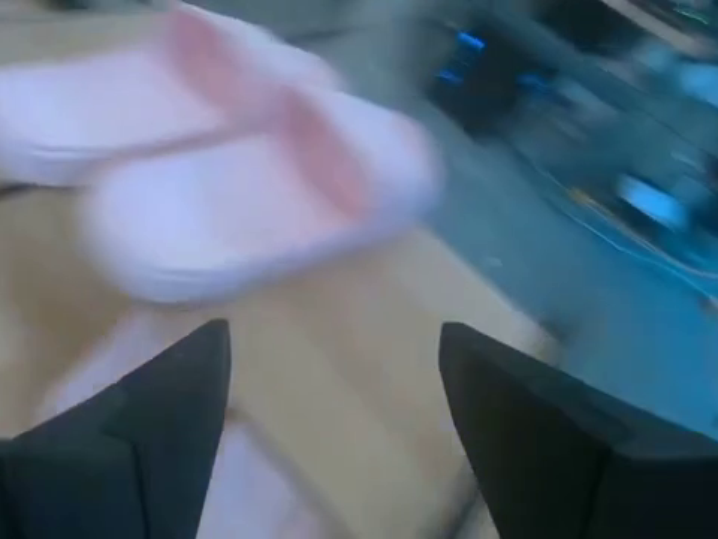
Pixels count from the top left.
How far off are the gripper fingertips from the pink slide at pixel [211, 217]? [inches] 6.3
